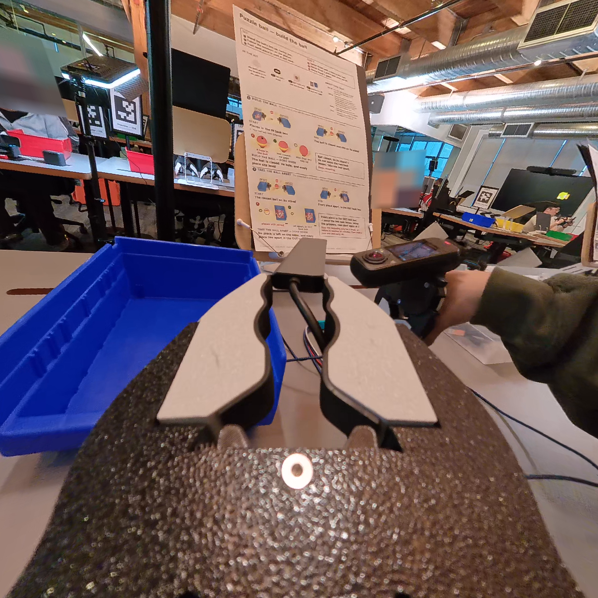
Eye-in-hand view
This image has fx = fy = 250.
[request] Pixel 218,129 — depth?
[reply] approx. 140.9 cm
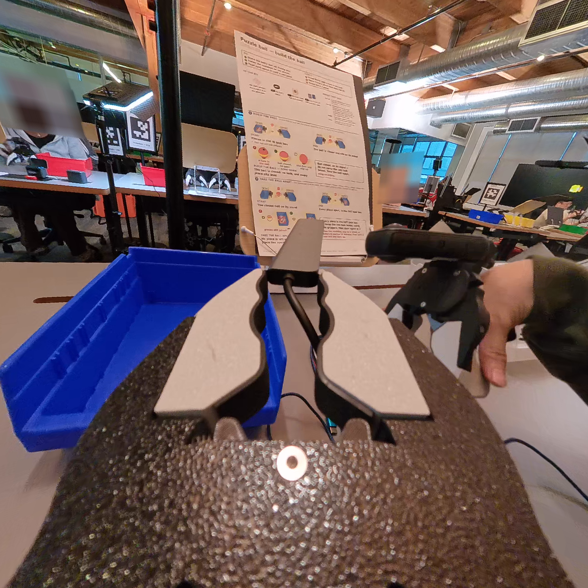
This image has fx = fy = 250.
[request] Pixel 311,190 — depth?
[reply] approx. 51.1 cm
